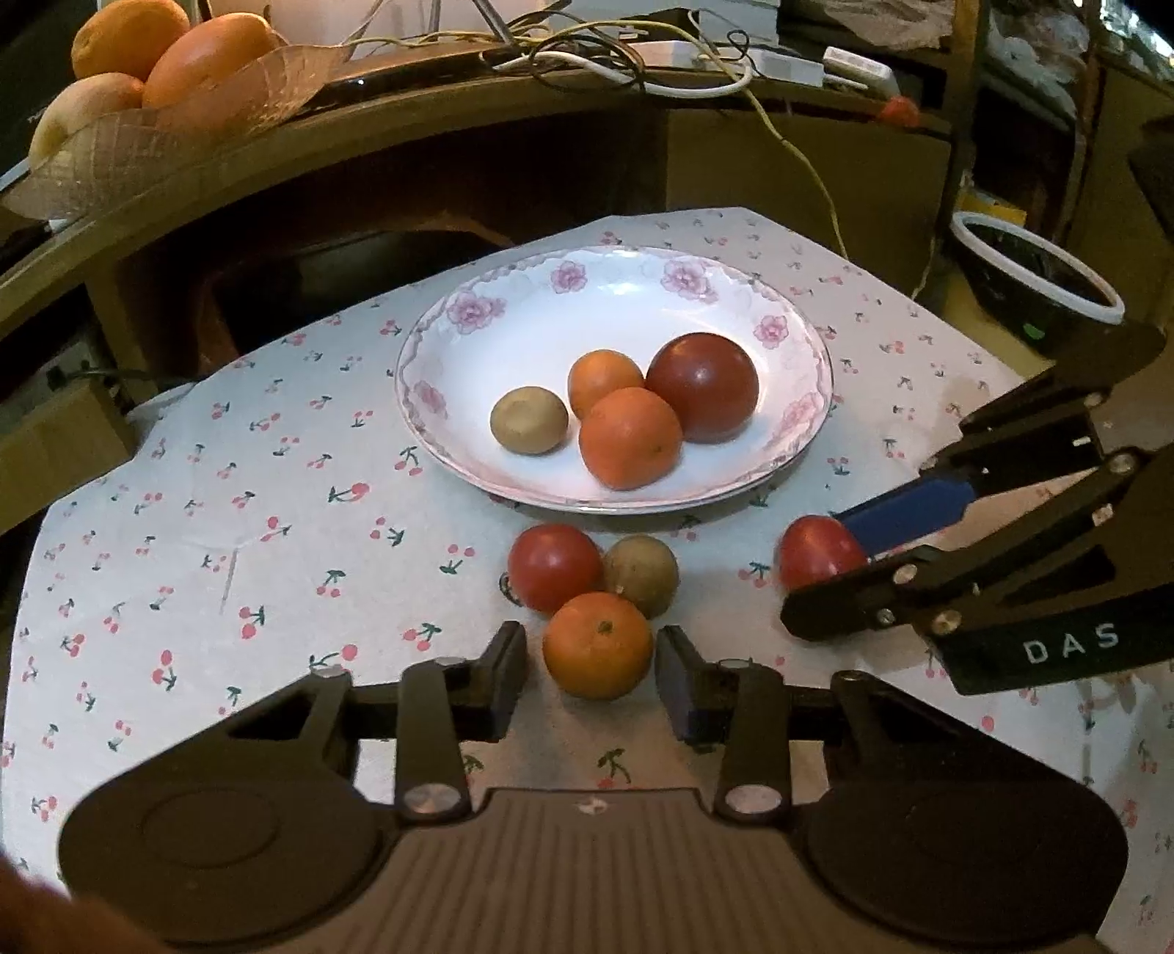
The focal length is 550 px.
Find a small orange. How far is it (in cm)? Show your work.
Location: (596, 644)
Opposite edges: (597, 591), (597, 700)
Size in the image = 700 - 591 = 109 px
Physical size ≈ 3.0 cm
Distance = focal length * physical size / size in the image = 550 * 3.0 / 109 = 15.1 cm
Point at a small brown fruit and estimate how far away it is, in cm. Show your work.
Location: (529, 420)
Opposite edges: (489, 424), (569, 417)
Size in the image = sqrt((569 - 489)^2 + (424 - 417)^2) = 80 px
Physical size ≈ 2.9 cm
Distance = focal length * physical size / size in the image = 550 * 2.9 / 80 = 19.9 cm
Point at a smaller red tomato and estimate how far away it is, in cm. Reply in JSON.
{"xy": [555, 567], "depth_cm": 15.9}
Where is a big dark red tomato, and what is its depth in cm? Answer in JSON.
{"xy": [702, 386], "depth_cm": 19.0}
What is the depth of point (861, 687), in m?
0.091
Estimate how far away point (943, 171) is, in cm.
46.6
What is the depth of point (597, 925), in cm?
3.9
